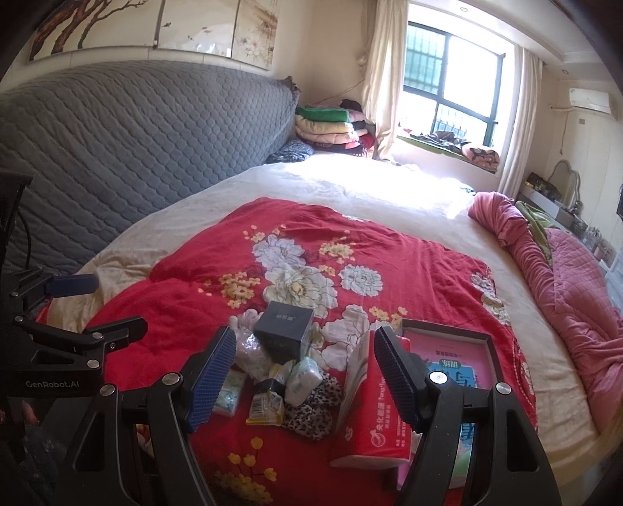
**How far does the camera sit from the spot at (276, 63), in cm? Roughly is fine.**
149 centimetres.

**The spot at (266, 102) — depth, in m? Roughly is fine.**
1.25 metres.

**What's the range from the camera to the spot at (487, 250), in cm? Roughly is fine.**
77 centimetres.

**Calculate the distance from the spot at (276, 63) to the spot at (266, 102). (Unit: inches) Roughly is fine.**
29 inches.

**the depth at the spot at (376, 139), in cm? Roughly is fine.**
229 centimetres.

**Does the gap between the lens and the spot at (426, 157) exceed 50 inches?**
Yep.

